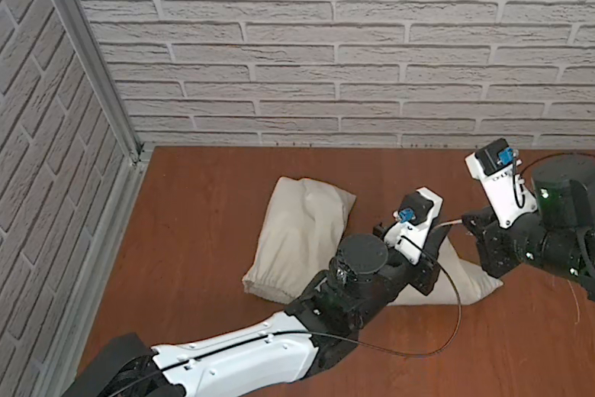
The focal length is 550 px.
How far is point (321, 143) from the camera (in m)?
1.269
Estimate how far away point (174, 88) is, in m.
1.145
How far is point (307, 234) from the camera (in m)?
1.006
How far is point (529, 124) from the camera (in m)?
1.217
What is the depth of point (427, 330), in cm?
95.8
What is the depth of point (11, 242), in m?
0.840
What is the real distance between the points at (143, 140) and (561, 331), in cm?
97.4
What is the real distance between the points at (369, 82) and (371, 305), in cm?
59.6
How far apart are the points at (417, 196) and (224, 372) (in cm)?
29.6
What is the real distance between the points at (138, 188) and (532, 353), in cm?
84.9
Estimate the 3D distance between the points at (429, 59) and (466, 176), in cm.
52.8
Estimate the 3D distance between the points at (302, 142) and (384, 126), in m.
0.195
